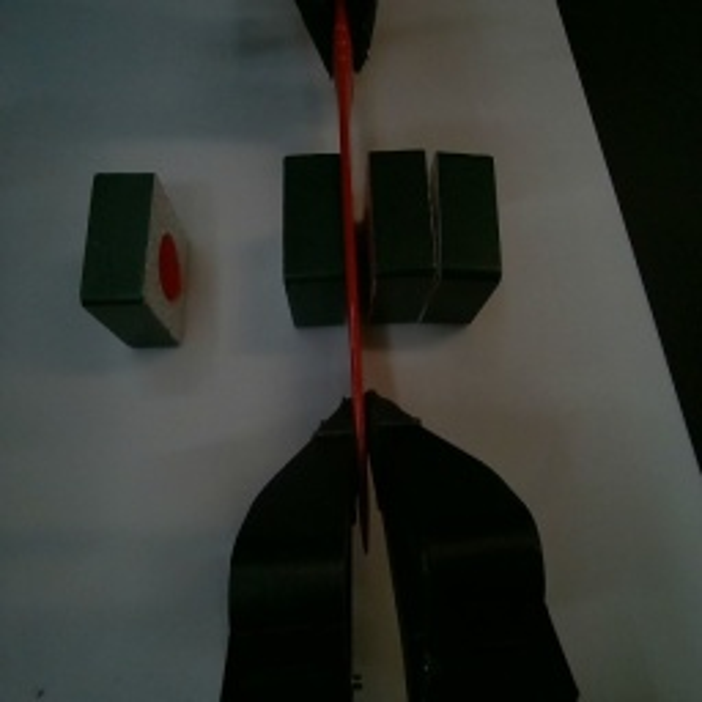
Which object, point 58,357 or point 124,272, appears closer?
point 124,272

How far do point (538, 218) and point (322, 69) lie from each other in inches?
3.67

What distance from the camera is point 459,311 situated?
0.436ft

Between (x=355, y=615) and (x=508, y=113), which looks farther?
(x=508, y=113)

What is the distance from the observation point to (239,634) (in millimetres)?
70

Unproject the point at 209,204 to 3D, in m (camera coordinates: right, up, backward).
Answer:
(-0.051, 0.040, -0.152)

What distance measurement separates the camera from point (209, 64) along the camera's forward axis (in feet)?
0.55

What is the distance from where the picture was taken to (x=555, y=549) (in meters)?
0.13

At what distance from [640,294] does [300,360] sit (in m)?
0.12

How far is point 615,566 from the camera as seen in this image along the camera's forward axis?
126mm

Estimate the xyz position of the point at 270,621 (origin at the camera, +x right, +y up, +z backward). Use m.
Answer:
(-0.014, -0.034, -0.070)

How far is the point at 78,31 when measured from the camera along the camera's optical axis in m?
0.17

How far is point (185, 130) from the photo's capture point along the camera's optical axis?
159mm

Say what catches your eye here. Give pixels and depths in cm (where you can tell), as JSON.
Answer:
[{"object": "sushi roll", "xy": [440, 237], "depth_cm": 11.7}, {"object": "red knife", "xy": [355, 297]}]

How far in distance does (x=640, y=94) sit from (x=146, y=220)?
184 mm

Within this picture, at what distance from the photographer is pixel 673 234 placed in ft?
0.50
